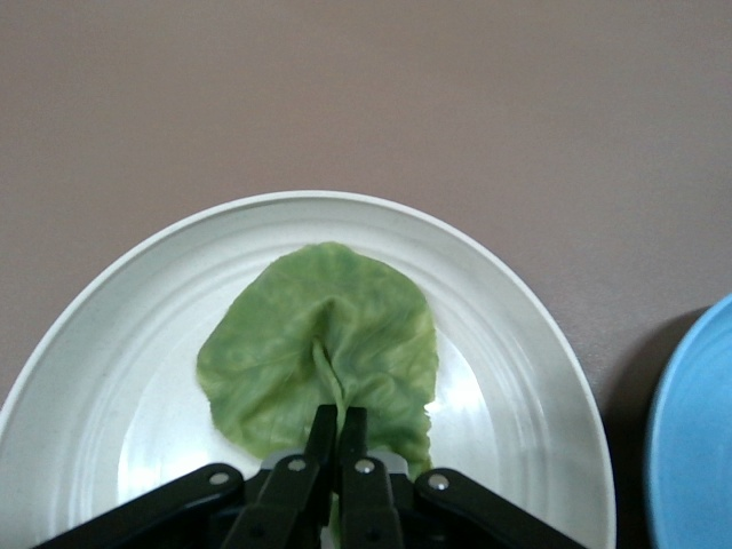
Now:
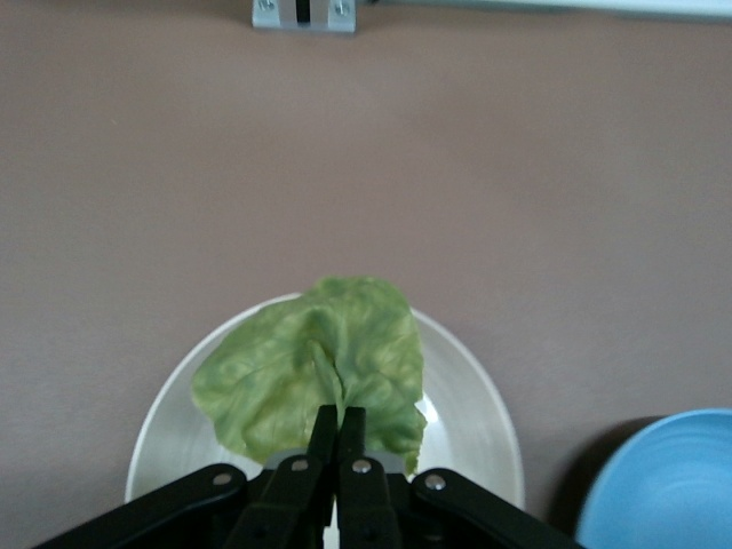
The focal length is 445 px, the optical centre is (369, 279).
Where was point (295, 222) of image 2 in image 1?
[173, 148]
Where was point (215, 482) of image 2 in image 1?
on the gripper
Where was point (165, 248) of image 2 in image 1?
out of view
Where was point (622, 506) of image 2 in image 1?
[695, 437]
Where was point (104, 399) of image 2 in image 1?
out of view
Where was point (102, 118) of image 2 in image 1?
out of view
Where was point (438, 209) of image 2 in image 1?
[363, 104]
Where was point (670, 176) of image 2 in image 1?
[649, 25]
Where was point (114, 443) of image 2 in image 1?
out of view
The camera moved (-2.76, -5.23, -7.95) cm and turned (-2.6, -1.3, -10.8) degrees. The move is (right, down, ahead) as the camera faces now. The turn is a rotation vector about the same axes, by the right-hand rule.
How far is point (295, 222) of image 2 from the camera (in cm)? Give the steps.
Same point in image 1: (173, 148)
Lens distortion: small
Corrected for the turn = (173, 148) rotated by (2.6, 1.3, 10.8) degrees = (212, 93)
Shift in y = 93 - 222 = -129 px
Pixels from centre = 93 - 279 = -186 px
Depth = (focal length * move down - pixels from centre * move ahead) / shift = (445 * (-5.23) - (-186) * (-7.95)) / (-129) = (-2327.35 - 1478.7) / (-129) = -3806.05 / (-129) = 29.5 cm
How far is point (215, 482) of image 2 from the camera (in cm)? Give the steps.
Same point in image 1: it moves with the camera, so can't triangulate
Depth by eye: about 10.8 cm
